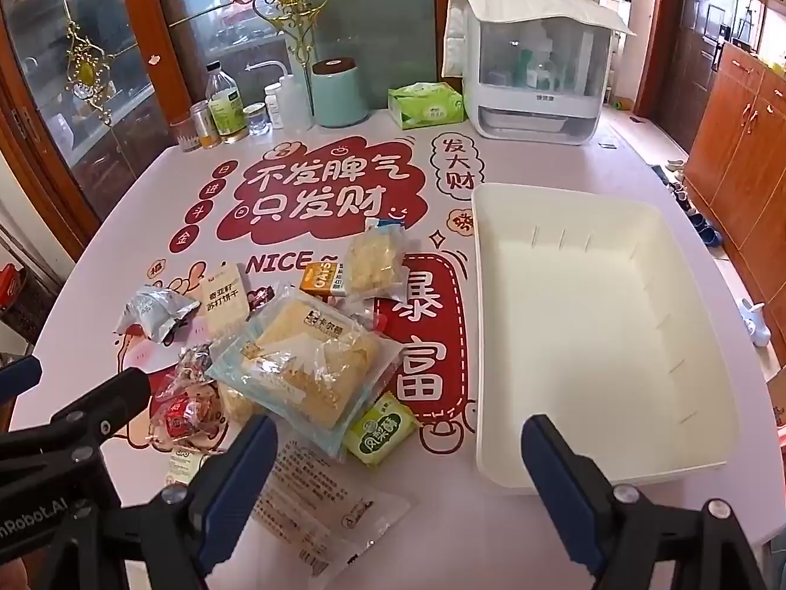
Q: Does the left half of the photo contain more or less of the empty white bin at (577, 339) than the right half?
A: less
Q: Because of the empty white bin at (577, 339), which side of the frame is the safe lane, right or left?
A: left
